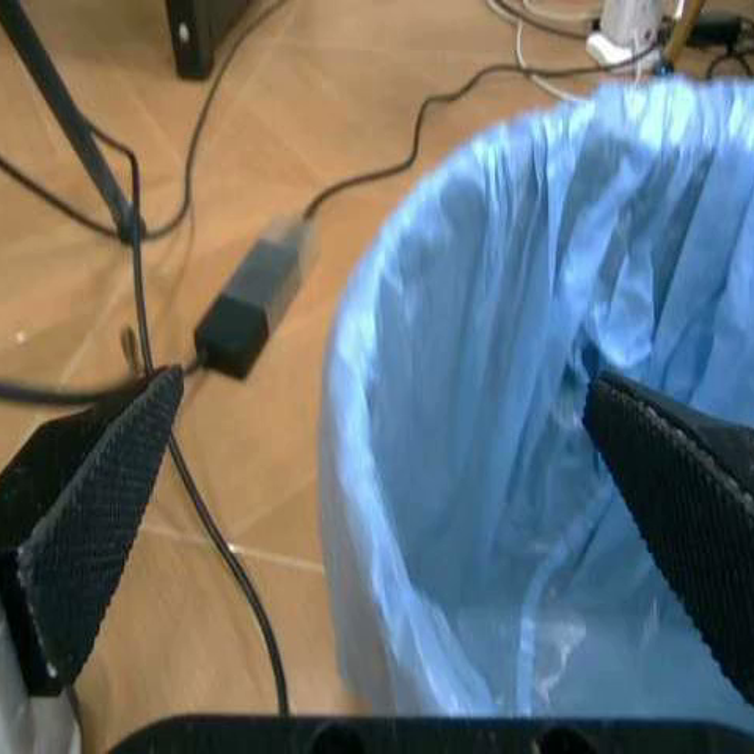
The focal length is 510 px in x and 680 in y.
Camera distance of the power adapter at 247,310? Seen from the camera, the power adapter at 247,310 lies at a depth of 48.8 centimeters.
Camera distance of the trash bin at 652,234? Seen from the camera, the trash bin at 652,234 lies at a depth of 21.3 centimeters.
Along its longest axis, how long is the power adapter at 247,310? End to end, the power adapter at 247,310 spans about 16.7 centimeters.
